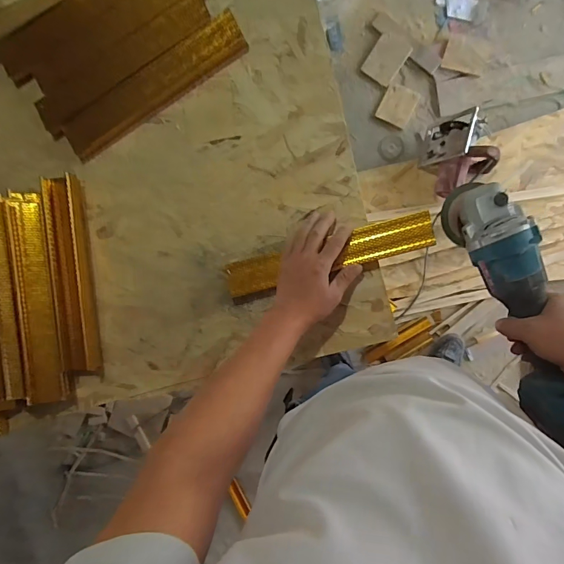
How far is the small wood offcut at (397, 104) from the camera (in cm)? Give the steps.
Endpoints: (407, 87), (389, 125)
Physical size ≈ 14.2 cm
Size in pixels = √((407 − 389)² + (125 − 87)²) = 42 px
Focal length ≈ 380 px
Depth = focal length × physical size ÷ size in pixels = 380 × 14.2 ÷ 42 = 128.5 cm
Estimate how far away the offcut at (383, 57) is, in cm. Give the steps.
Endpoints: (401, 35), (373, 81)
Physical size ≈ 17.8 cm
Size in pixels = √((401 − 373)² + (81 − 35)²) = 54 px
Depth = focal length × physical size ÷ size in pixels = 380 × 17.8 ÷ 54 = 125.3 cm
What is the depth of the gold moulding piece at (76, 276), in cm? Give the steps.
Endpoints: (60, 177), (84, 375)
Physical size ≈ 30.7 cm
Size in pixels = √((84 − 60)² + (375 − 177)²) = 199 px
Depth = focal length × physical size ÷ size in pixels = 380 × 30.7 ÷ 199 = 58.6 cm
